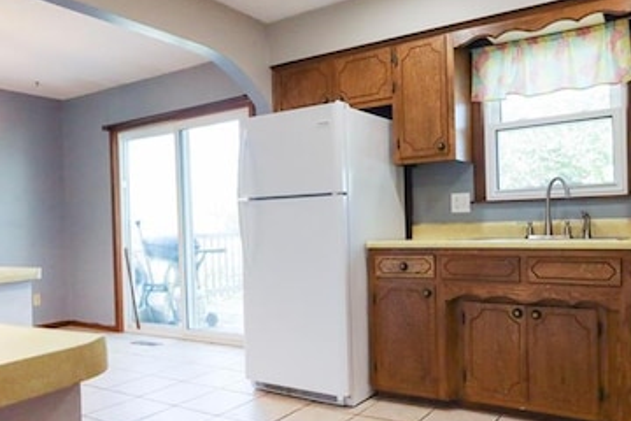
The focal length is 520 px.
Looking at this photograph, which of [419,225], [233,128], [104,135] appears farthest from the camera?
[104,135]

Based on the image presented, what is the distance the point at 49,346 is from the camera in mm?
622

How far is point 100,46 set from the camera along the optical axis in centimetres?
425

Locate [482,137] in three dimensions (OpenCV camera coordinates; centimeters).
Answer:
(102, -44, 307)

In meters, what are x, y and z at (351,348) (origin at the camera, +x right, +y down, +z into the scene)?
(0.20, 0.75, 2.79)

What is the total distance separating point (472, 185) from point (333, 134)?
3.10 ft

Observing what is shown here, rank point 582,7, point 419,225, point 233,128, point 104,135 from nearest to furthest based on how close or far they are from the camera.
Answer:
point 582,7 < point 419,225 < point 233,128 < point 104,135

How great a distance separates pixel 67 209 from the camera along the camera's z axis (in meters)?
5.94

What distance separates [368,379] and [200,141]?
2.90m

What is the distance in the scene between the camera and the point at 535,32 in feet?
8.98

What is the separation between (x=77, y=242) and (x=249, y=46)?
3396 millimetres

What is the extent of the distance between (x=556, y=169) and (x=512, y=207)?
0.33m

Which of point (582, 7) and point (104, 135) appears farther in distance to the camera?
point (104, 135)

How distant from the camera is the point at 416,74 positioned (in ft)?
10.00

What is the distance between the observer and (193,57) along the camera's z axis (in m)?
4.54

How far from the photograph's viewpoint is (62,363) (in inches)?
23.7

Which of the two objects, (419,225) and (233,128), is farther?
(233,128)

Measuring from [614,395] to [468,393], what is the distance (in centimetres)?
70

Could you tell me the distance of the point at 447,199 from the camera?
320 cm

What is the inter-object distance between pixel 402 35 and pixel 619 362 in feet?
6.99

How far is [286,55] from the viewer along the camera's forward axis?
362 centimetres

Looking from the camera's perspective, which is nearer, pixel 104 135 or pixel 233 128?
pixel 233 128

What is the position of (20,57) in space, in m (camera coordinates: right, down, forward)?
(-2.38, -1.24, 4.53)
